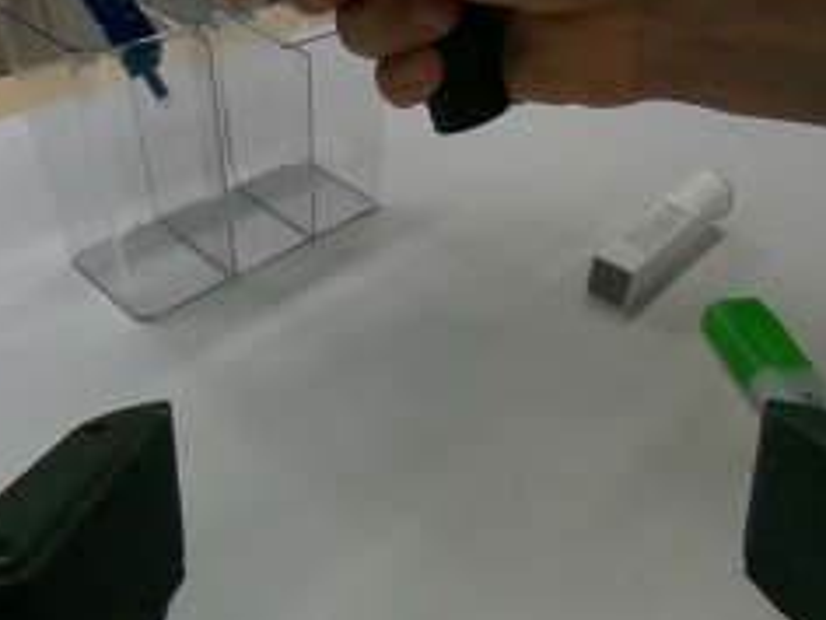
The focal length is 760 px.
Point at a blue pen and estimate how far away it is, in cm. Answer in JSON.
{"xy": [124, 26], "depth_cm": 24.3}
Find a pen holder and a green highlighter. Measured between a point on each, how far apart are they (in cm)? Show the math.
Pen holder: at (201, 176), depth ≈ 26.8 cm
Green highlighter: at (754, 345), depth ≈ 27.6 cm
Gap across the image ≈ 20.8 cm
Depth gap = 27.6 - 26.8 = 0.8 cm
Total distance = √(gap across the image² + depth gap²) = √(20.8² + 0.8²) = 20.8 cm
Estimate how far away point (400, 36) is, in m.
0.21
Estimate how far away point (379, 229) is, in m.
0.34
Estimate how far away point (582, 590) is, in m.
0.22
